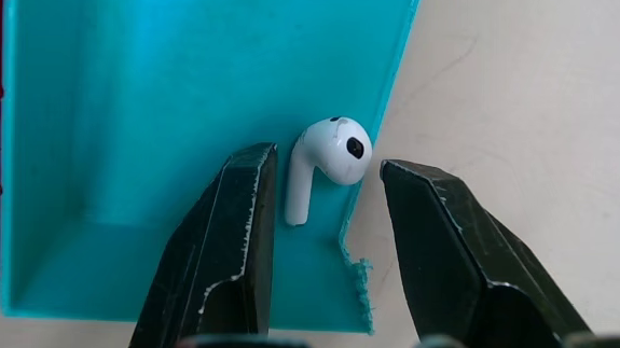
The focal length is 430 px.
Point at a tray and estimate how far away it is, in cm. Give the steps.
Position in the image: (153, 49)
Edge pixels: (2, 103), (385, 109)
Apparent size = √((385 − 2)² + (109 − 103)²) = 383 px
Real size ≈ 7.7 cm
Depth = focal length × real size ÷ apparent size = 430 × 7.7 ÷ 383 = 8.6 cm
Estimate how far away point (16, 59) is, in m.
0.064
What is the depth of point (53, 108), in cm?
8.0
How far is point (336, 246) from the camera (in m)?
0.109
